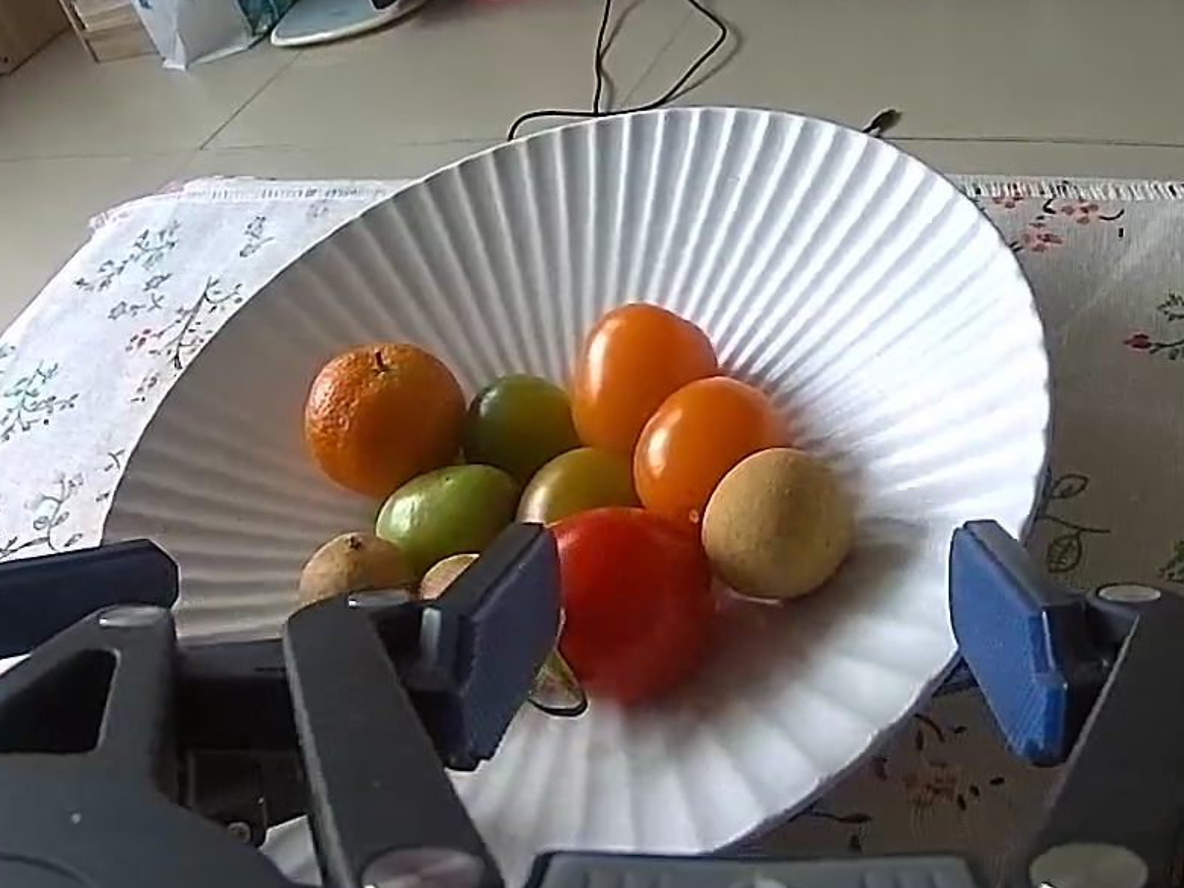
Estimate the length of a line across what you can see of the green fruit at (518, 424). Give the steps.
Physical span ≈ 2.6 cm
Edges: (467, 459), (565, 393)
Apparent span = sqrt((565 - 467)^2 + (459 - 393)^2) = 118 px
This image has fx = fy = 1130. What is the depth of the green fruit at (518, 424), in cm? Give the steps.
Distance = focal length * physical span / apparent span = 1130 * 2.6 / 118 = 24.9 cm
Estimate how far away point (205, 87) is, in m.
1.398
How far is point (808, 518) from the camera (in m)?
0.185
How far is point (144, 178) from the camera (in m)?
1.255
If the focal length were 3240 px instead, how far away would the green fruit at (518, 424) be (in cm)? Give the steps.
Distance = focal length * physical span / apparent span = 3240 * 2.6 / 118 = 71.4 cm
